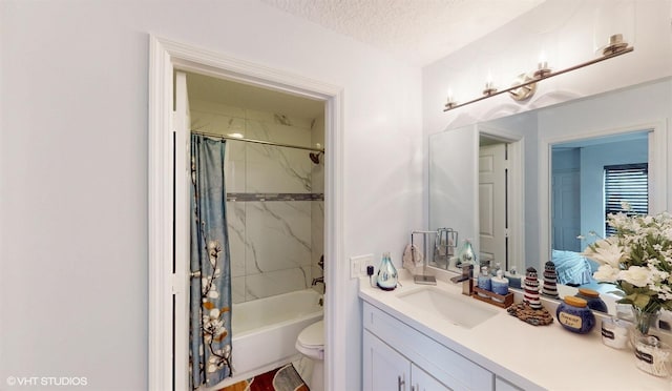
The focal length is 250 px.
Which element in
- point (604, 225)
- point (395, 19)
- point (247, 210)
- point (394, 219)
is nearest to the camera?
point (604, 225)

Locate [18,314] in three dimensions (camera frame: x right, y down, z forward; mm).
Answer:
(-994, 373, 768)

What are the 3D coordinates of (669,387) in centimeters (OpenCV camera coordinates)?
(95, 55, 70)

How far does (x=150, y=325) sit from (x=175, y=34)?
1.13 m

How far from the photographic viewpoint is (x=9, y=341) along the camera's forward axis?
2.49 feet

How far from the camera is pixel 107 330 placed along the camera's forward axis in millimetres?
874

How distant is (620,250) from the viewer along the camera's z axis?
33.2 inches

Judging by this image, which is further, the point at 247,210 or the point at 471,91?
the point at 247,210

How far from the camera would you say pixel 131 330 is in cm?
91

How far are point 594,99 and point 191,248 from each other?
2.26m

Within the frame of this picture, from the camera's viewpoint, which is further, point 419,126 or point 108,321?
point 419,126

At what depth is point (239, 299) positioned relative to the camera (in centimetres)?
249

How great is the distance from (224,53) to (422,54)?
1.19 m

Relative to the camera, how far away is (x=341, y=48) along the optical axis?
1395 mm

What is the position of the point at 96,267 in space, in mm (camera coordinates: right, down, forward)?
(-841, 252, 860)

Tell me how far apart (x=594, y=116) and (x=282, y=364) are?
253cm

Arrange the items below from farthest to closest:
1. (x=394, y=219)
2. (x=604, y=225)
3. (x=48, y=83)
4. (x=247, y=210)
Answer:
(x=247, y=210)
(x=394, y=219)
(x=604, y=225)
(x=48, y=83)

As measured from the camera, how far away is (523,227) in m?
1.26

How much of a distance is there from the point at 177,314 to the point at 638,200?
1.86m

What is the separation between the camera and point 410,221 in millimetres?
1681

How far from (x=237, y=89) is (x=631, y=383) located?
2586 millimetres

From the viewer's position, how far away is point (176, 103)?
1043mm

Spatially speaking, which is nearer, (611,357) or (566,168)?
(611,357)
